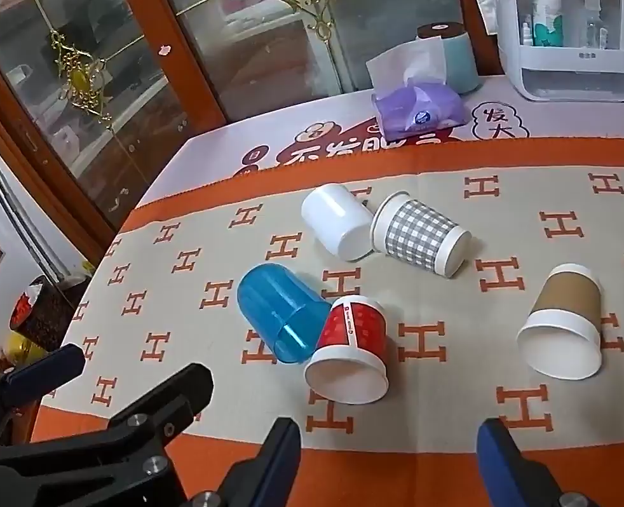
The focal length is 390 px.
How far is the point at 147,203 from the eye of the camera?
0.785 meters

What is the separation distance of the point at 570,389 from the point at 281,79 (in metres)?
0.846

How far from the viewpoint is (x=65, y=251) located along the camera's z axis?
4.526 feet

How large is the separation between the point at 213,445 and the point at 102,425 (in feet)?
0.638

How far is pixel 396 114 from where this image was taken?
564 mm

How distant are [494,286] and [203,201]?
1.680ft

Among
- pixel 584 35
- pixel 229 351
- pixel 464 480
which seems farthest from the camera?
pixel 584 35

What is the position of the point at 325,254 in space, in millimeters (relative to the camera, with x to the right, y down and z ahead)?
(15, 1, 465)

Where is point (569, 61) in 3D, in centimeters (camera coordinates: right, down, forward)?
(38.5, -33.8, 47.5)

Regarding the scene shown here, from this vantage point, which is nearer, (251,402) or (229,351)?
(251,402)

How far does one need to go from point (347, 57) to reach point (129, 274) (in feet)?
2.038

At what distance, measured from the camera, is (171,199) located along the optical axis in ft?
2.432

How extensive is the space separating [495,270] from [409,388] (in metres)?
0.153

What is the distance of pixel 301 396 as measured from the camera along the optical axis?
1.135ft

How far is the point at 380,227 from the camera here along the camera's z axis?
1.252 feet

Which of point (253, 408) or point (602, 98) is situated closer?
point (253, 408)

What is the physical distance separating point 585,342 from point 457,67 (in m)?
0.543

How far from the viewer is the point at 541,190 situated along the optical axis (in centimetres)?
41.7

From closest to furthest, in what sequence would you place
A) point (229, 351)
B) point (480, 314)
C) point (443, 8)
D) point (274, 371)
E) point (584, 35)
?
point (480, 314), point (274, 371), point (229, 351), point (584, 35), point (443, 8)

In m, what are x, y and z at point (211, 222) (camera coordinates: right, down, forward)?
(-0.163, -0.053, 0.615)

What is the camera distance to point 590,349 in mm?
231

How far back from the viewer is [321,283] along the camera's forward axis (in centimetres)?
43.6

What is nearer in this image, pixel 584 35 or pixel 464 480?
pixel 464 480
